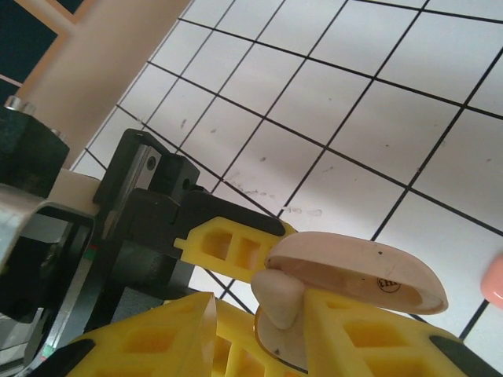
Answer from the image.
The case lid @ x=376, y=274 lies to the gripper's right.
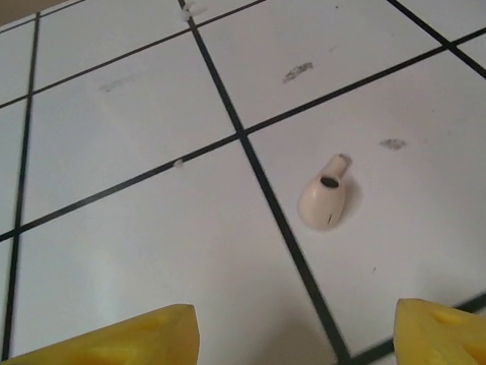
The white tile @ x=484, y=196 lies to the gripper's right.
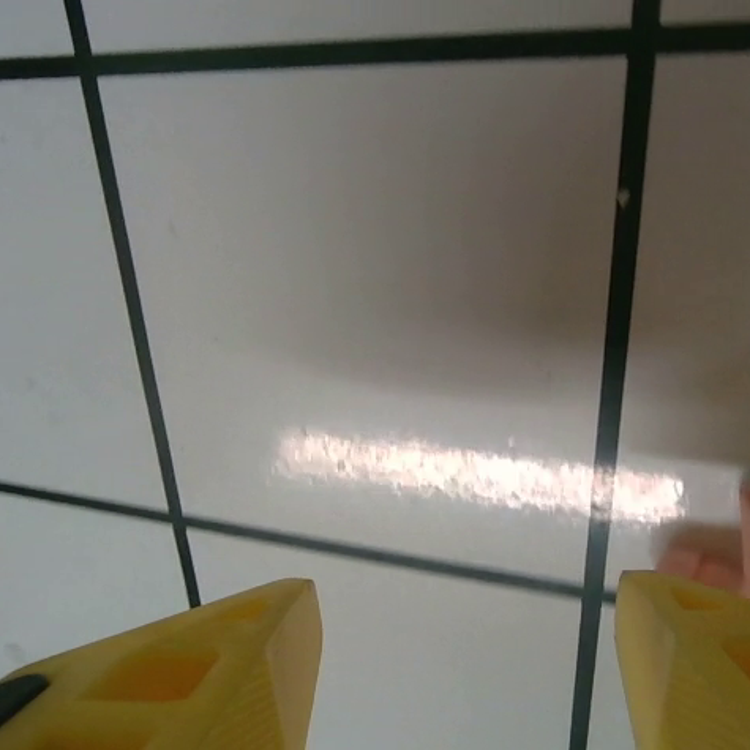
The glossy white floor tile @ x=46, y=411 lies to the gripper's left.
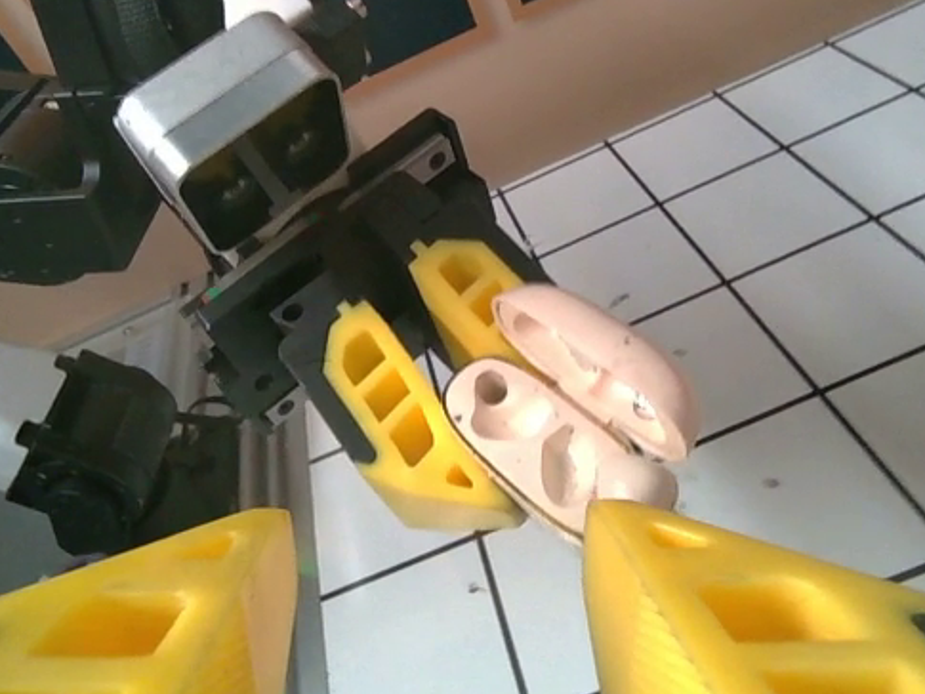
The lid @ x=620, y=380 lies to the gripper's right.
